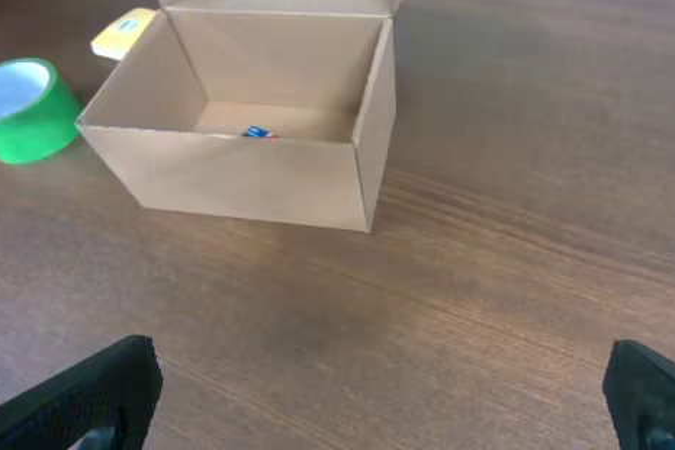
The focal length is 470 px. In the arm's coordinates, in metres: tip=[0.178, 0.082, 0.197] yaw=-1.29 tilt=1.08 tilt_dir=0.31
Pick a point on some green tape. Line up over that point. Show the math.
Green tape: pixel (21, 125)
Where the gripper would land: below the image
Gap right in the image ≈ -0.325 m
Gap up in the image ≈ 0.254 m
Image right, in the arm's axes = (cos(yaw), sin(yaw)) = (cos(-1.29), sin(-1.29)) = (0.277, -0.961)
Image up, in the arm's axes = (-sin(yaw), cos(yaw)) = (0.961, 0.277)
Move = gap right × image right + gap up × image up = -0.325 × (0.277, -0.961) + 0.254 × (0.961, 0.277) = (0.154, 0.383) m
New position = tip + move = (0.178, 0.082) + (0.154, 0.383) = (0.332, 0.465) m
Length of the move = √(0.154² + 0.383²) = 0.413 m
Lined up to begin with (within 0.02 m)? 0.413 ≥ 0.02, so no
